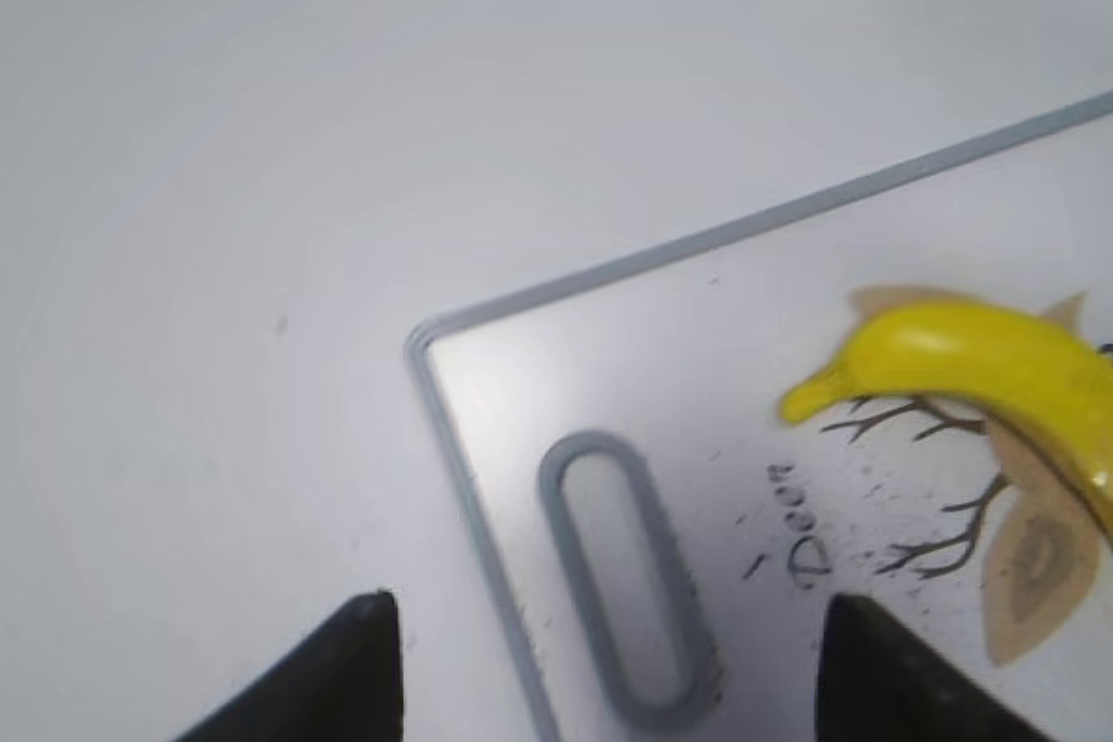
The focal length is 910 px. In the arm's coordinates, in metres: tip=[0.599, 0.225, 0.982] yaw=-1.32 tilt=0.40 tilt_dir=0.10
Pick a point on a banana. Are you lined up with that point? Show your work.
Banana: at (1035, 402)
Spot straight below the gripper: (561, 530)
Error right in the picture ≈ 0.153 m
Error up in the picture ≈ 0.046 m
Picture right, in the arm's axes = (cos(yaw), sin(yaw)) = (cos(-1.32), sin(-1.32)) = (0.248, -0.969)
Picture up, in the arm's axes = (-sin(yaw), cos(yaw)) = (0.969, 0.248)
Move = error right × picture right + error up × picture up = 0.153 × (0.248, -0.969) + 0.046 × (0.969, 0.248) = (0.083, -0.137) m
Target = tip + move = (0.599, 0.225) + (0.083, -0.137) = (0.682, 0.088) m
Length of the move = √(0.083² + (-0.137)²) = 0.160 m
Lined up (within 0.02 m)? 0.160 ≥ 0.02, so no
